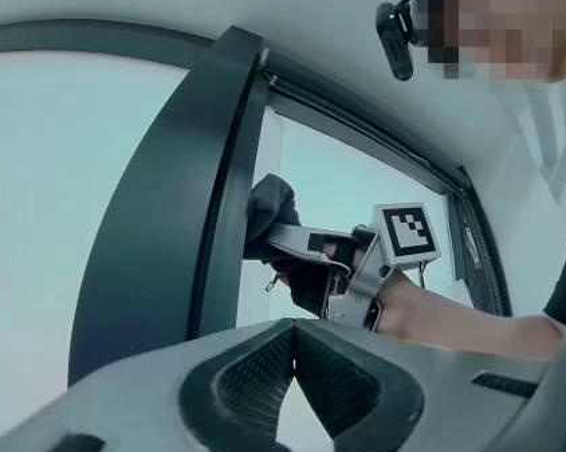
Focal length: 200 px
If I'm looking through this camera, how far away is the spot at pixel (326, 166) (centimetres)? Somewhere near 46 cm.
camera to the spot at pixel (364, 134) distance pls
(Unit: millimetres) The depth is 455 mm.
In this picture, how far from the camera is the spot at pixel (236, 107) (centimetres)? The spot at pixel (236, 107) sits about 23 cm away.
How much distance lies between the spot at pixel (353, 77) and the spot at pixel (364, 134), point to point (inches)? Looks like 6 in.
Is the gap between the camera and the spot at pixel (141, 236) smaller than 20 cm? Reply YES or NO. YES
